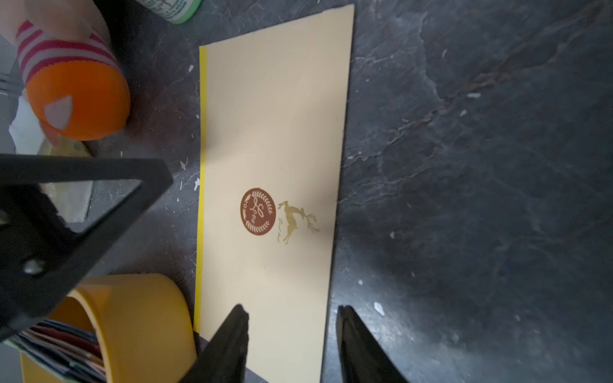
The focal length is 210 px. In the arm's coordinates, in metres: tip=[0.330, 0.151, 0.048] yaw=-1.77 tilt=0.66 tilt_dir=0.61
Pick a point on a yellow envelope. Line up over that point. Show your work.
Yellow envelope: at (206, 131)
Where the gripper would land: (327, 283)
Offset right in the image ~ -0.103 m
Offset up in the image ~ 0.094 m
Image right, in the arm's axes = (cos(yaw), sin(yaw)) = (cos(-1.77), sin(-1.77)) = (-0.198, -0.980)
Image up, in the arm's axes = (-sin(yaw), cos(yaw)) = (0.980, -0.198)
Move = offset right * image right + offset up * image up = -0.103 * (-0.198, -0.980) + 0.094 * (0.980, -0.198) = (0.113, 0.082) m
Target = tip + move = (0.330, 0.151) + (0.113, 0.082) = (0.443, 0.233) m
Length of the move = sqrt(0.113**2 + 0.082**2) = 0.140 m
Lined up to begin with (within 0.02 m)? 0.140 >= 0.02, so no
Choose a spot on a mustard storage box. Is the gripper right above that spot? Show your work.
Mustard storage box: at (143, 298)
Where the gripper would land: (327, 283)
Offset right in the image ~ -0.140 m
Offset up in the image ~ -0.029 m
Image right, in the arm's axes = (cos(yaw), sin(yaw)) = (cos(-1.77), sin(-1.77)) = (-0.198, -0.980)
Image up, in the arm's axes = (-sin(yaw), cos(yaw)) = (0.980, -0.198)
Move = offset right * image right + offset up * image up = -0.140 * (-0.198, -0.980) + (-0.029) * (0.980, -0.198) = (-0.001, 0.143) m
Target = tip + move = (0.330, 0.151) + (-0.001, 0.143) = (0.329, 0.294) m
Length of the move = sqrt((-0.001)**2 + 0.143**2) = 0.143 m
Lined up (within 0.02 m)? 0.143 >= 0.02, so no
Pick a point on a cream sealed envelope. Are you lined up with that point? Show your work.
Cream sealed envelope: at (275, 132)
Where the gripper would land: (327, 283)
Offset right in the image ~ -0.036 m
Offset up in the image ~ 0.086 m
Image right, in the arm's axes = (cos(yaw), sin(yaw)) = (cos(-1.77), sin(-1.77)) = (-0.198, -0.980)
Image up, in the arm's axes = (-sin(yaw), cos(yaw)) = (0.980, -0.198)
Move = offset right * image right + offset up * image up = -0.036 * (-0.198, -0.980) + 0.086 * (0.980, -0.198) = (0.091, 0.018) m
Target = tip + move = (0.330, 0.151) + (0.091, 0.018) = (0.421, 0.169) m
Length of the move = sqrt(0.091**2 + 0.018**2) = 0.093 m
Lined up (within 0.02 m)? 0.093 >= 0.02, so no
